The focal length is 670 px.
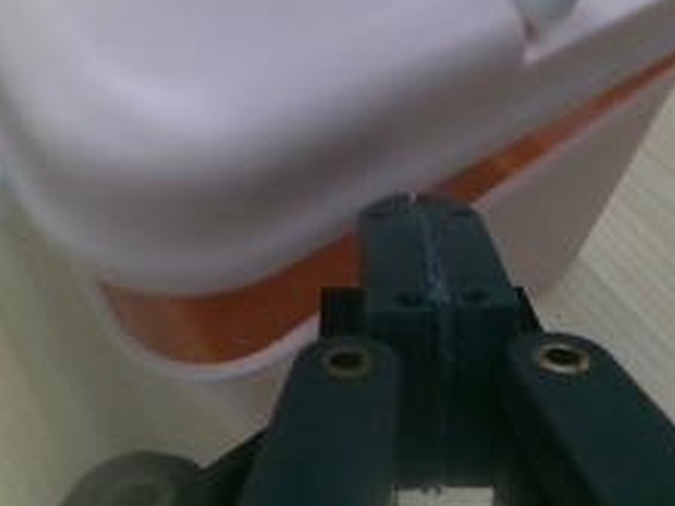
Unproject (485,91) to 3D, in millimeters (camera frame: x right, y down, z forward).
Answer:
(29, -31, 128)

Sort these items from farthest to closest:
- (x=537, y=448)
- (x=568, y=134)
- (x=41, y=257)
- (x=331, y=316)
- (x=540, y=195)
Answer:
(x=41, y=257)
(x=540, y=195)
(x=568, y=134)
(x=331, y=316)
(x=537, y=448)

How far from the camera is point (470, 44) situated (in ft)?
0.392

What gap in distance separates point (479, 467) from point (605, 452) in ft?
0.085

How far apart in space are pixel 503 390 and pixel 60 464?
0.219m

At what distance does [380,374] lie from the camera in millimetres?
69

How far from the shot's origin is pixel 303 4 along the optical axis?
12.0cm

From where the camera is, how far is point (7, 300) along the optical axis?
0.279m

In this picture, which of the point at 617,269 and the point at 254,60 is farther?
the point at 617,269

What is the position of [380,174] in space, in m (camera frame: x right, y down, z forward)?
(0.007, -0.013, 0.108)

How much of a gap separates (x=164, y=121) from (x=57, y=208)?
2.6 centimetres

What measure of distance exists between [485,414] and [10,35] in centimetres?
10.2

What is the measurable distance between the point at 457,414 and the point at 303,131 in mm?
53

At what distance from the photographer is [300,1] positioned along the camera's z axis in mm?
120

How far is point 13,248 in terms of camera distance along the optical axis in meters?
0.290

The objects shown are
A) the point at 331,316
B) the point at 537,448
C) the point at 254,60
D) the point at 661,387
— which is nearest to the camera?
the point at 537,448

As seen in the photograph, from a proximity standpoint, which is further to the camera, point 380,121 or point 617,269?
point 617,269

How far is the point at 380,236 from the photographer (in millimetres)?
97

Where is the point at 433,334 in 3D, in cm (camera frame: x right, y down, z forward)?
(1.1, 0.9, 7.9)

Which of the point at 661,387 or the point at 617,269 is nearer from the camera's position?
the point at 661,387

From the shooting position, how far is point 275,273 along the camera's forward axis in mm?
108

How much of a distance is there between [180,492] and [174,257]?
62 mm

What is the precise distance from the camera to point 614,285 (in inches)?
10.17
